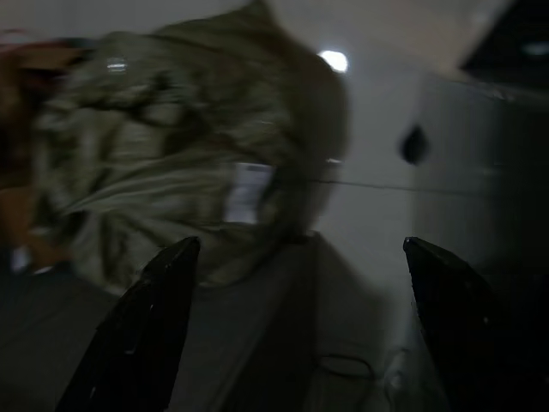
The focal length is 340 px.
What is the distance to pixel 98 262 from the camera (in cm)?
65.2

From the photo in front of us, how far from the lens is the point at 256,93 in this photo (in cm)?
64.8

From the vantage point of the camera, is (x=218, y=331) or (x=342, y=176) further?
(x=342, y=176)

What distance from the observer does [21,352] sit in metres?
0.647

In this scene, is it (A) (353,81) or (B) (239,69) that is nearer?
(B) (239,69)

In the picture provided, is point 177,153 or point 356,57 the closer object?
point 177,153

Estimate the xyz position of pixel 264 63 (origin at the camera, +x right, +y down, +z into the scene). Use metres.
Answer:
(-0.022, -0.280, 0.663)

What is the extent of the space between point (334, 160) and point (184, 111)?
522mm

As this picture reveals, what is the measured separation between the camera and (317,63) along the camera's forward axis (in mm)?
905

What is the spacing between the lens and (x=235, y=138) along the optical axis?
25.59 inches

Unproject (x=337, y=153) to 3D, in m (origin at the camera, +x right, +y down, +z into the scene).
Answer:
(0.176, -0.155, 0.980)

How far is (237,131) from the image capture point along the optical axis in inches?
25.60

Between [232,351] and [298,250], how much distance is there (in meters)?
0.363

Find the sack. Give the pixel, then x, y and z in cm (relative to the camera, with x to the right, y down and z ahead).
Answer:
(188, 163), at (-15.7, -7.8, 60.8)

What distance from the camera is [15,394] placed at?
1.865ft

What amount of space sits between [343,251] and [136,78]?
0.790 meters

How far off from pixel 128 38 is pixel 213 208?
327 millimetres

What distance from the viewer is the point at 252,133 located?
65.9 cm
